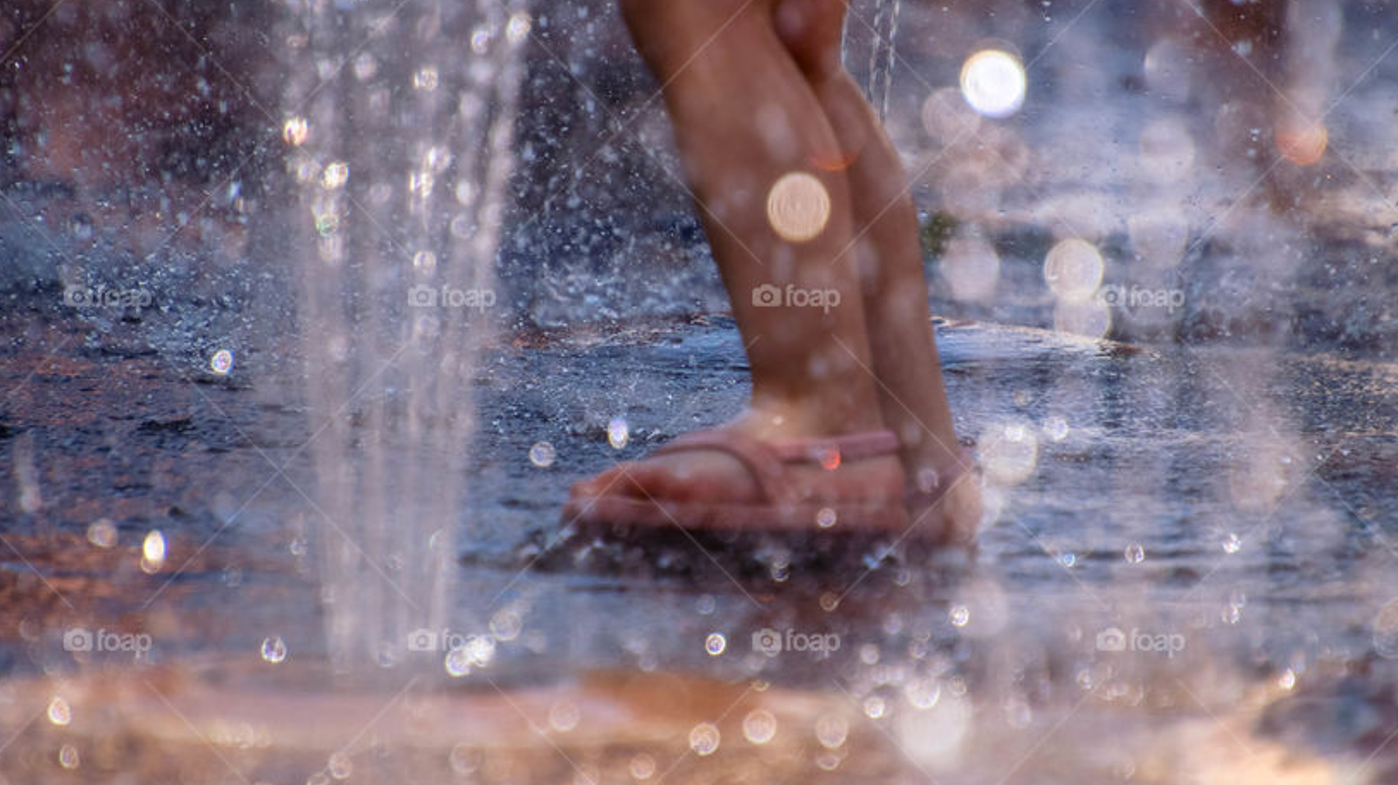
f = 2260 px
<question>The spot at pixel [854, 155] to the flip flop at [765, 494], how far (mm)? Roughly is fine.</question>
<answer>160 millimetres</answer>
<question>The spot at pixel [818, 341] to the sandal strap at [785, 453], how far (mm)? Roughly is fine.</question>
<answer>49 millimetres</answer>
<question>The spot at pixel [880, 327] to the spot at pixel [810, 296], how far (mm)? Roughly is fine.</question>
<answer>49 millimetres</answer>
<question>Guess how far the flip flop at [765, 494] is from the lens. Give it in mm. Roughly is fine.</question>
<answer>916 millimetres</answer>
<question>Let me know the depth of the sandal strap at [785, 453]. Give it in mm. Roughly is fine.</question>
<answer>926 millimetres</answer>
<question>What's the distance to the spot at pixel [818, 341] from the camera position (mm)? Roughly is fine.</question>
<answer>938 millimetres</answer>
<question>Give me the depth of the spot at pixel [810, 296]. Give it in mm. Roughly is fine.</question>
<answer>932 millimetres</answer>
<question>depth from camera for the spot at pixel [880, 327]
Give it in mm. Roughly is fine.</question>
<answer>968 millimetres</answer>
